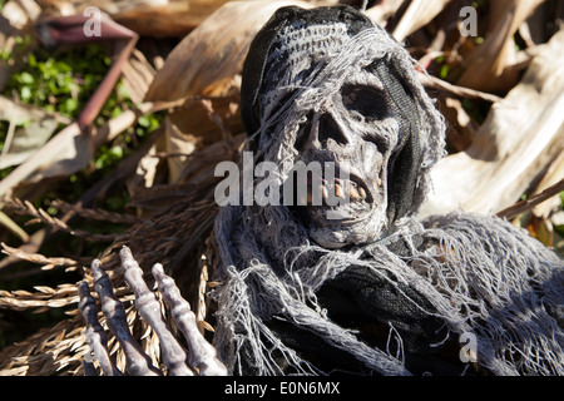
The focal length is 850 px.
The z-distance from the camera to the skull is 58.5 cm.
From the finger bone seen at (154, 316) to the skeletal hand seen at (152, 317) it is 0.2 cm.
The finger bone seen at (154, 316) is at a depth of 54.8 cm.
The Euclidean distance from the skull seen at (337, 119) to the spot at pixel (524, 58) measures 32.6 cm.
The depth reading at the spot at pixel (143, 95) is 86.1 cm.
